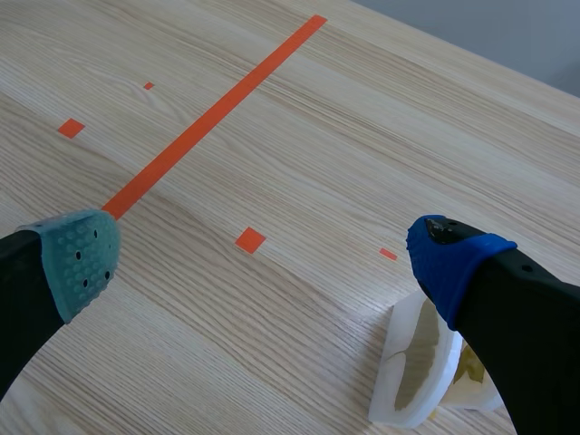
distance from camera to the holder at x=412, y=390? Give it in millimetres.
It's roughly 197mm from the lens.

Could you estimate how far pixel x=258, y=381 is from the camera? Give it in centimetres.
Depth: 25.5cm.

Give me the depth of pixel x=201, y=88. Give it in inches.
Approximately 15.4in.

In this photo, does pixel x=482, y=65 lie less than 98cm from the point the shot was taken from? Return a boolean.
True

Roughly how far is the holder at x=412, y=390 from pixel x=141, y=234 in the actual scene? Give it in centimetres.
Around 23.7cm, point to point.

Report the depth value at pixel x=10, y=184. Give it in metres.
Close to 0.311m.

